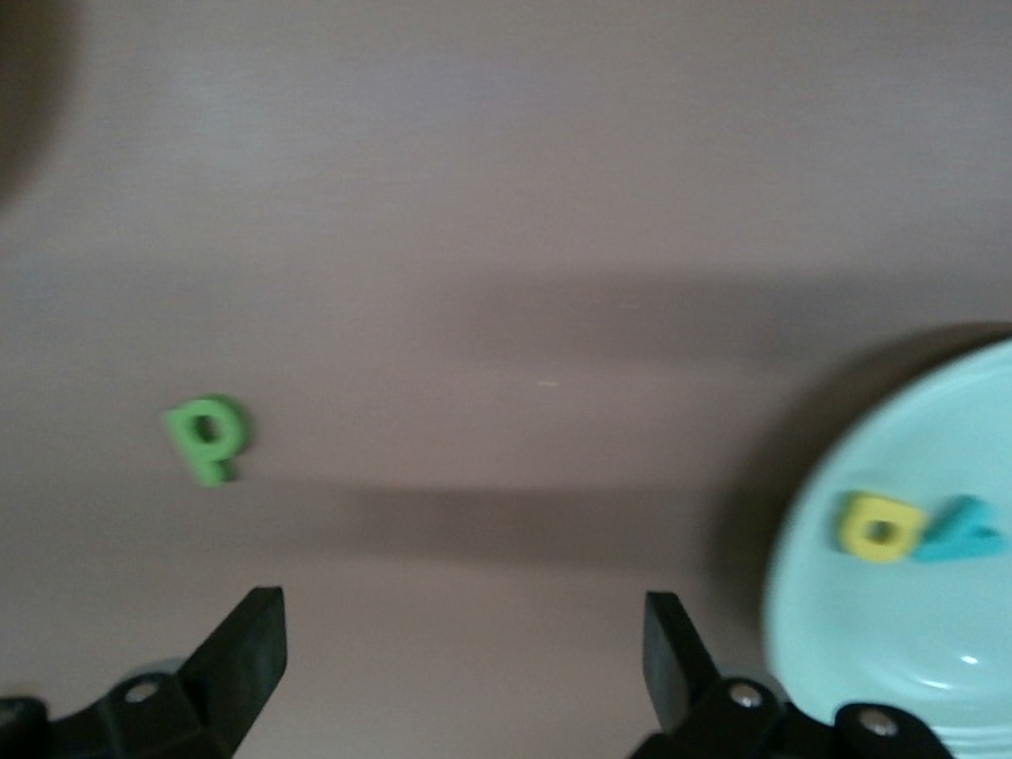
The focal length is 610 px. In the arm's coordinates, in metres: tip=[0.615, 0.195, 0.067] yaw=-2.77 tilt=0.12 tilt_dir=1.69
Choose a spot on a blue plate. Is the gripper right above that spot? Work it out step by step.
Blue plate: pixel (911, 633)
Going straight down, the gripper lands at: (485, 493)
Offset right in the image ≈ 0.169 m
Offset up in the image ≈ -0.060 m
Image right, in the arm's axes = (cos(yaw), sin(yaw)) = (cos(-2.77), sin(-2.77)) = (-0.932, -0.363)
Image up, in the arm's axes = (-sin(yaw), cos(yaw)) = (0.363, -0.932)
Move = offset right · image right + offset up · image up = 0.169 · (-0.932, -0.363) + (-0.060) · (0.363, -0.932) = (-0.179, -0.005) m
Target = tip + move = (0.615, 0.195) + (-0.179, -0.005) = (0.436, 0.190) m
Length of the move = √((-0.179)² + (-0.005)²) = 0.179 m
Lined up (within 0.02 m)? 0.179 ≥ 0.02, so no
